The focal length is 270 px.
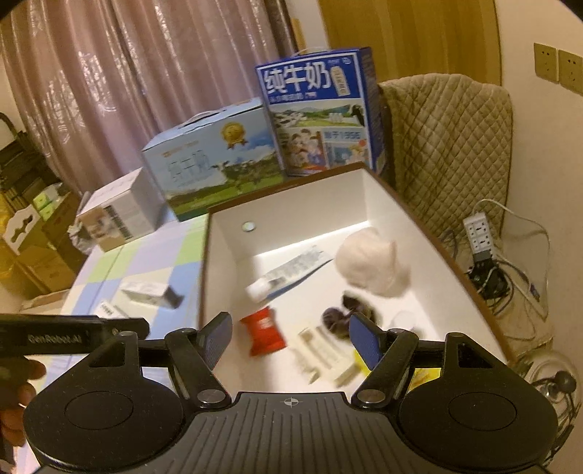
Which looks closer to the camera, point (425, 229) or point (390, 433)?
point (390, 433)

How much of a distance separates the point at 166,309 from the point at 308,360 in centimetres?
27.4

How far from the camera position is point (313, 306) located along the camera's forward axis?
36.8 centimetres

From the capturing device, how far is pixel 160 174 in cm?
53.0

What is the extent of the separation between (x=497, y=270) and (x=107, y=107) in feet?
6.398

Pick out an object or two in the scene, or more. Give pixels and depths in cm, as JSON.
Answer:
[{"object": "red packet", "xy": [265, 330], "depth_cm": 34.0}, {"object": "pale flat pack", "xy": [321, 352], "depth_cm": 28.9}, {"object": "white crumpled wad", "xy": [371, 261], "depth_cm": 31.4}, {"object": "tube", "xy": [287, 272], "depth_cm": 40.8}]

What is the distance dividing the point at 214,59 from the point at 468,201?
1303 mm

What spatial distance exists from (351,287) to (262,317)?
0.425 feet

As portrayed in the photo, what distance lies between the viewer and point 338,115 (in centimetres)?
46.9

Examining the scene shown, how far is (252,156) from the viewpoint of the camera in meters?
0.540

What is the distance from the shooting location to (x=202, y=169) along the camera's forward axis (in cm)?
54.0

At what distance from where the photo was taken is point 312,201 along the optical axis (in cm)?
41.6

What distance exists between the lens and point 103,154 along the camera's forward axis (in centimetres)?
132.9

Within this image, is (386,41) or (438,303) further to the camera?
(386,41)

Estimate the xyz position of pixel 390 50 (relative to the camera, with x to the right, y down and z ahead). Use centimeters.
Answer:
(23.0, -46.6, 46.7)

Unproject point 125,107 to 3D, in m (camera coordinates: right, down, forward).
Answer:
(-0.932, -0.824, 1.175)

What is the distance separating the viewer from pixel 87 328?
0.425ft
